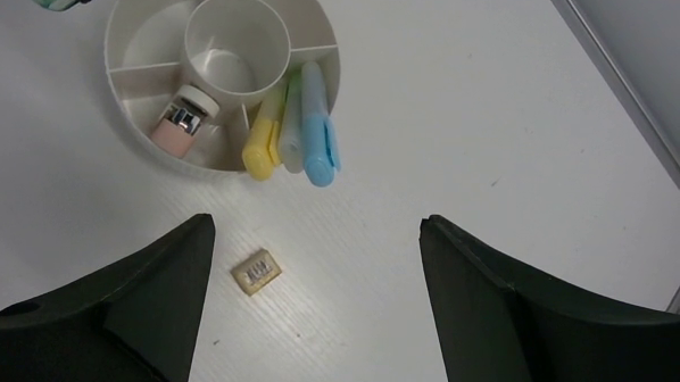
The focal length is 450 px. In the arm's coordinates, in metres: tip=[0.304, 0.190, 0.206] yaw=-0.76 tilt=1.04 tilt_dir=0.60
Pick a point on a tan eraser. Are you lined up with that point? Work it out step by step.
Tan eraser: at (259, 270)
Going straight down, the gripper lands at: (226, 228)
Offset right in the picture ≈ 0.025 m
Offset up in the picture ≈ -0.032 m
Picture right, in the arm's axes = (cos(yaw), sin(yaw)) = (cos(-0.76), sin(-0.76)) = (0.725, -0.689)
Picture up, in the arm's axes = (-sin(yaw), cos(yaw)) = (0.689, 0.725)
Move = offset right * picture right + offset up * picture up = 0.025 * (0.725, -0.689) + (-0.032) * (0.689, 0.725) = (-0.004, -0.040) m
Goal = tip + move = (0.304, 0.190) + (-0.004, -0.040) = (0.300, 0.150) m
Distance to move = sqrt((-0.004)^2 + (-0.040)^2) = 0.040 m
Lined up (within 0.02 m)? 0.040 >= 0.02, so no
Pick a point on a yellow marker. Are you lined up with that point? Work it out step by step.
Yellow marker: at (262, 158)
Going straight down, the gripper lands at: (226, 228)
Offset right in the picture ≈ 0.002 m
Offset up in the picture ≈ 0.038 m
Picture right, in the arm's axes = (cos(yaw), sin(yaw)) = (cos(-0.76), sin(-0.76)) = (0.725, -0.689)
Picture up, in the arm's axes = (-sin(yaw), cos(yaw)) = (0.689, 0.725)
Move = offset right * picture right + offset up * picture up = 0.002 * (0.725, -0.689) + 0.038 * (0.689, 0.725) = (0.028, 0.026) m
Goal = tip + move = (0.304, 0.190) + (0.028, 0.026) = (0.332, 0.216) m
Distance to move = sqrt(0.028^2 + 0.026^2) = 0.038 m
Lined up (within 0.02 m)? 0.038 >= 0.02, so no
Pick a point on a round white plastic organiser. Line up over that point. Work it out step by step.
Round white plastic organiser: at (152, 10)
Going straight down, the gripper lands at: (226, 228)
Offset right in the picture ≈ -0.062 m
Offset up in the picture ≈ 0.152 m
Picture right, in the arm's axes = (cos(yaw), sin(yaw)) = (cos(-0.76), sin(-0.76)) = (0.725, -0.689)
Picture up, in the arm's axes = (-sin(yaw), cos(yaw)) = (0.689, 0.725)
Move = offset right * picture right + offset up * picture up = -0.062 * (0.725, -0.689) + 0.152 * (0.689, 0.725) = (0.060, 0.153) m
Goal = tip + move = (0.304, 0.190) + (0.060, 0.153) = (0.364, 0.343) m
Distance to move = sqrt(0.060^2 + 0.153^2) = 0.164 m
Already lined up (within 0.02 m)? 0.164 >= 0.02, so no
